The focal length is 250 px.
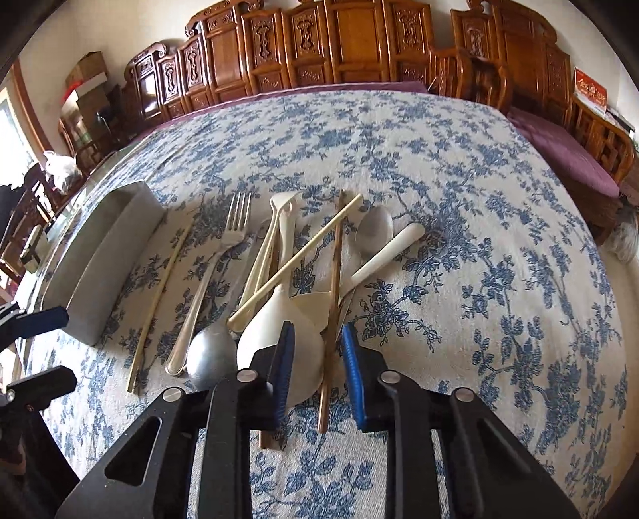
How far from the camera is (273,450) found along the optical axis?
4.57 inches

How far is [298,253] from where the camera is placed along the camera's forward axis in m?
0.191

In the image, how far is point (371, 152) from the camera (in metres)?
0.275

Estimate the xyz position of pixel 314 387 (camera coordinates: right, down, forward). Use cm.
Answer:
(-0.2, 6.8, 13.1)

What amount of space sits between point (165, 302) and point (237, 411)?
175 mm

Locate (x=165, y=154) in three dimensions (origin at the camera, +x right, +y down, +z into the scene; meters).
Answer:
(-0.340, -0.258, 0.429)

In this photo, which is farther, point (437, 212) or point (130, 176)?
point (130, 176)

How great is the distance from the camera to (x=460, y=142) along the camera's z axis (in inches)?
10.86

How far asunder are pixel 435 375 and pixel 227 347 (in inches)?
5.25

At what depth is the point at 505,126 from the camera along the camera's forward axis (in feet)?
1.029

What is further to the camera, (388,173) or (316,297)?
(388,173)

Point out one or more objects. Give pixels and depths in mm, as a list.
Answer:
- white spoon handle [383, 255]: 175 mm

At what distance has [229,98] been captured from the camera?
3.517 ft

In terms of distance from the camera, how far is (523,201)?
19.7cm

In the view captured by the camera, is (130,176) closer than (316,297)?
No

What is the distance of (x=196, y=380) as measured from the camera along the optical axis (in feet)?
0.465

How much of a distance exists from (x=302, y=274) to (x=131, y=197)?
28.9cm

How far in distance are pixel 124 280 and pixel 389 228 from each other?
10.99 inches
